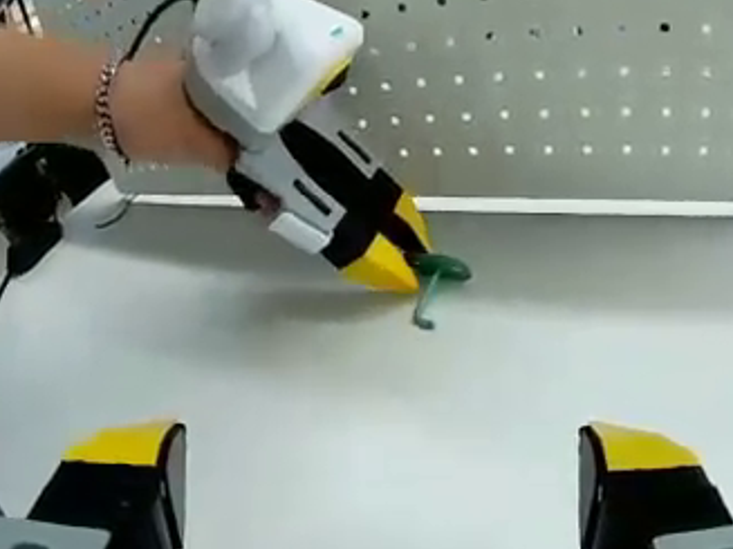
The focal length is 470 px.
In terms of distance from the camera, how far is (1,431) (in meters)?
0.28

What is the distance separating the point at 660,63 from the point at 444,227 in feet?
0.61

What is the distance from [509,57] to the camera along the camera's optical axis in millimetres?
250

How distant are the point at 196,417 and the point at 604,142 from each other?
0.30 m

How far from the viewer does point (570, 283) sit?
0.26 metres

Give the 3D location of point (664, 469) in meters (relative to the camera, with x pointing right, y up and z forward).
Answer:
(0.062, -0.044, 0.080)

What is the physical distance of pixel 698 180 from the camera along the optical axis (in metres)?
0.25

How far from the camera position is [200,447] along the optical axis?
0.804 feet

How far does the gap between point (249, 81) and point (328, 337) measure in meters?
0.16

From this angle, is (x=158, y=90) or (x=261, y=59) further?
(x=158, y=90)

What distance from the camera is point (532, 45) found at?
0.24 metres

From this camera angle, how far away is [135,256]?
0.44m

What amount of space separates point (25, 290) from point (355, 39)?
1.648ft

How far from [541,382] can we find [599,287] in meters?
0.07

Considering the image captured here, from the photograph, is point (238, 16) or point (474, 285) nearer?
point (238, 16)

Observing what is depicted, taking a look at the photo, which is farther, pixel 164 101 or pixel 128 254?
pixel 128 254

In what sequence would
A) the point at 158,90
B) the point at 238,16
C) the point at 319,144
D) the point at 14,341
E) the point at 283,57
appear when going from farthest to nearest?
the point at 14,341 → the point at 319,144 → the point at 158,90 → the point at 283,57 → the point at 238,16

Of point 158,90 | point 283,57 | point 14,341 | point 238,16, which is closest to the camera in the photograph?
point 238,16

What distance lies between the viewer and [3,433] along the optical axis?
283 millimetres

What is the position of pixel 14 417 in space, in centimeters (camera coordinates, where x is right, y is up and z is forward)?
(-28.3, -12.8, 29.5)

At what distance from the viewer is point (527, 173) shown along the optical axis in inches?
11.83

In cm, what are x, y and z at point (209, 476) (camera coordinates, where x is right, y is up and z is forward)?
(-8.2, -11.0, 22.8)

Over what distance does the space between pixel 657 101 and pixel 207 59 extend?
249 mm
